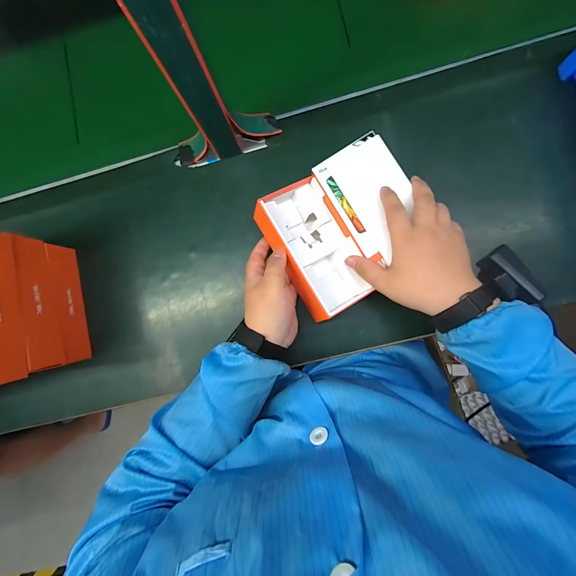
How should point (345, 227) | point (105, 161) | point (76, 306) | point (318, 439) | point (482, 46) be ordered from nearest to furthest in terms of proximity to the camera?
point (318, 439), point (345, 227), point (76, 306), point (105, 161), point (482, 46)

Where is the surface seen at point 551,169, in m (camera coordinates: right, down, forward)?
(0.401, -0.179, 0.444)

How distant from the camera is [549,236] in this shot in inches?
17.33

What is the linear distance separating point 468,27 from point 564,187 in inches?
17.08

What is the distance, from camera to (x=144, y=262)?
50.0cm

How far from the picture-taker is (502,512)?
19.1 cm

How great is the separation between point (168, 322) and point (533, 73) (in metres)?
0.69

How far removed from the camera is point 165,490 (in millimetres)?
308

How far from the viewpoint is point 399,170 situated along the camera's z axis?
1.274 ft

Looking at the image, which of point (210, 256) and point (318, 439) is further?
point (210, 256)

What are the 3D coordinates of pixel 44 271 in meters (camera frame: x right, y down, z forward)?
(-0.361, -0.025, 0.433)

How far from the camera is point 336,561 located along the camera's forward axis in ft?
0.61

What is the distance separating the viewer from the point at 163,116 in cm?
58.7

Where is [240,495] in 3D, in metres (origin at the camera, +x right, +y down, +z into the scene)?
(-0.040, 0.175, 0.246)

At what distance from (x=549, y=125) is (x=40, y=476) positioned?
7.585 feet

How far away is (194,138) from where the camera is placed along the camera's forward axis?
489mm

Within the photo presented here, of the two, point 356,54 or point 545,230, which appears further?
point 356,54

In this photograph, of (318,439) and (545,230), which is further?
(545,230)

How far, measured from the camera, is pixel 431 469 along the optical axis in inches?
9.01

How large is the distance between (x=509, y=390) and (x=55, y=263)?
636 mm

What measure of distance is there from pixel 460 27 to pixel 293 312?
0.72m

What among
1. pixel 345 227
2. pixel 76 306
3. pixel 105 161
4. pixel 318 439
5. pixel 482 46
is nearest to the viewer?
pixel 318 439

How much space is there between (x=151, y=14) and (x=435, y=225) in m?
0.35
